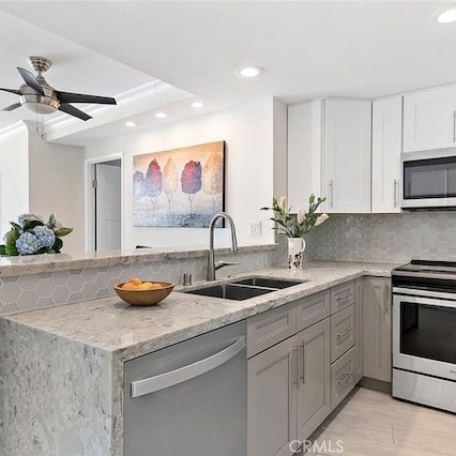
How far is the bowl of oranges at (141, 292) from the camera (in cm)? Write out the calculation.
Edge pixels: (114, 287), (170, 294)
Real size ≈ 22.9 cm
Size in the image = √((170 − 114)² + (294 − 287)²) = 56 px
Focal length ≈ 380 px
Distance = focal length × real size ÷ size in the image = 380 × 22.9 ÷ 56 = 155.4 cm
